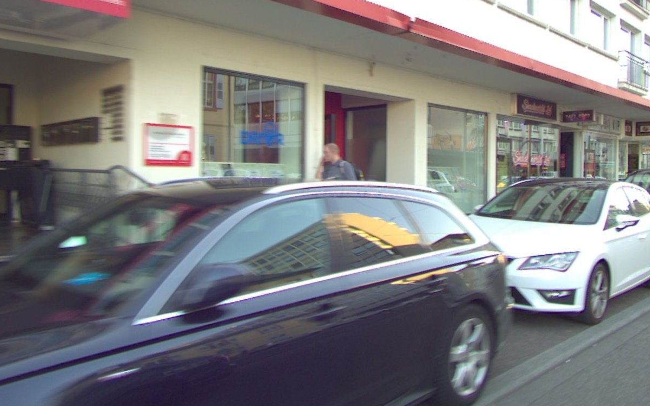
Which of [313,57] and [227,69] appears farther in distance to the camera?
[313,57]

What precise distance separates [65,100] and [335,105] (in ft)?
18.9

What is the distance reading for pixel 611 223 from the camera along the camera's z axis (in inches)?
243

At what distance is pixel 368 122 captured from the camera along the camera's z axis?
15.4 meters

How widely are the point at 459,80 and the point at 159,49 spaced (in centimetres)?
717

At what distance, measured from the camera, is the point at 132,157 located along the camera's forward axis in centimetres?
634

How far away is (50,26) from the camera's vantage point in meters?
5.10

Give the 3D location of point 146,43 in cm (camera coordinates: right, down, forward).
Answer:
(-219, -189, 639)

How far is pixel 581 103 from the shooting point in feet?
54.0

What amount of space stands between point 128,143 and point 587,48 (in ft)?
50.3

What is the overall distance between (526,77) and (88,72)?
29.6ft

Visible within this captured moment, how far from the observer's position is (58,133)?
7708 millimetres

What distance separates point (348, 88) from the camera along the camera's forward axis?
375 inches

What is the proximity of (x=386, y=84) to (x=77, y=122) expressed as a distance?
17.8 ft

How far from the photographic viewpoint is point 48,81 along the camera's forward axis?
827 centimetres

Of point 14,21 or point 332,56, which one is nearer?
point 14,21

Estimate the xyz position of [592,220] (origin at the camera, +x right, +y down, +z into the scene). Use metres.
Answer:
(2.90, 0.17, 6.14)

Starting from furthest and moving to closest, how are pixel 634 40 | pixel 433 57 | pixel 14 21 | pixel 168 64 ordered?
pixel 634 40 > pixel 433 57 > pixel 168 64 > pixel 14 21

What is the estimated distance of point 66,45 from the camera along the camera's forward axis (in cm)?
568

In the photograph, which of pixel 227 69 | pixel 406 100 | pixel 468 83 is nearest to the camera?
pixel 227 69

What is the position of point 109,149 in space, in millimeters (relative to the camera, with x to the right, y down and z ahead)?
(-2797, -661, 6746)

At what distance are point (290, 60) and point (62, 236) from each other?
5738 millimetres

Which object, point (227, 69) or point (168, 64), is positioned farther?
point (227, 69)
